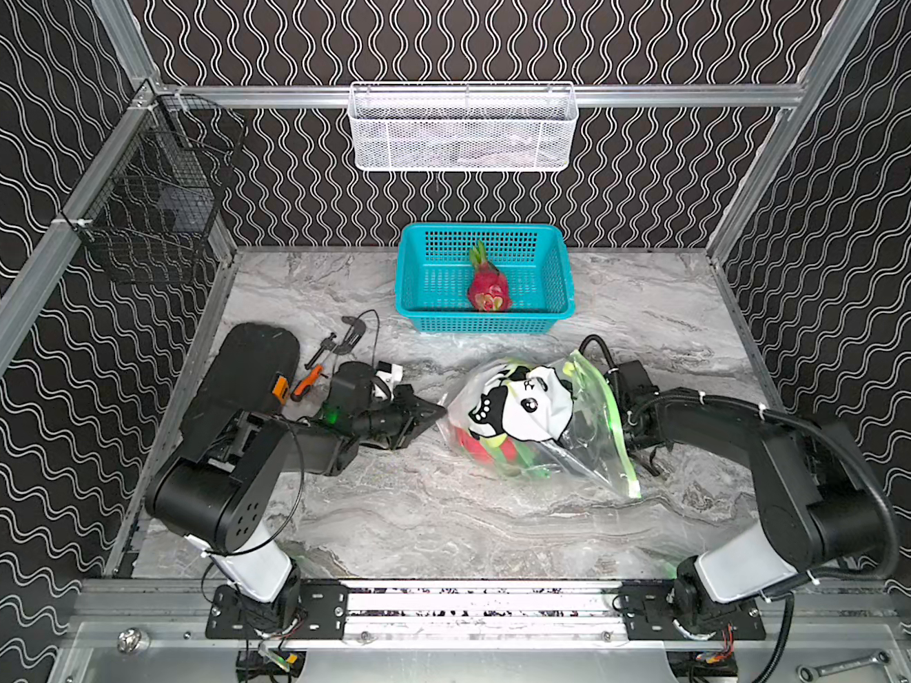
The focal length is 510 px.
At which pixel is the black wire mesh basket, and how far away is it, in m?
(154, 200), 0.967 m
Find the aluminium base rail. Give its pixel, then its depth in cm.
(330, 613), 75.7 cm
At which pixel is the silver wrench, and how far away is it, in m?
(806, 673), 0.710 m
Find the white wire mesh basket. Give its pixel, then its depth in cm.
(462, 129), 105.3 cm
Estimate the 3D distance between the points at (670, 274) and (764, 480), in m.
0.781
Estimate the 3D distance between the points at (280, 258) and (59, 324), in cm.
52.9
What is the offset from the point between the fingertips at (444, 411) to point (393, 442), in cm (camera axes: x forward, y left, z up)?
-4.8, 8.6, -4.3
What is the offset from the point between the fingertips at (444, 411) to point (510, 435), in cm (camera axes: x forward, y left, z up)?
-11.9, -10.1, -1.3
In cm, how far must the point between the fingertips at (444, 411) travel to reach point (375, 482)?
16.9
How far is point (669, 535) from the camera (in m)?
0.837
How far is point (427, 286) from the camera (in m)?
1.168
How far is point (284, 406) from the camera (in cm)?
96.9
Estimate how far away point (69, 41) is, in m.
0.755
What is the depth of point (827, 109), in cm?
92.1
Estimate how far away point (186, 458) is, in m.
0.491
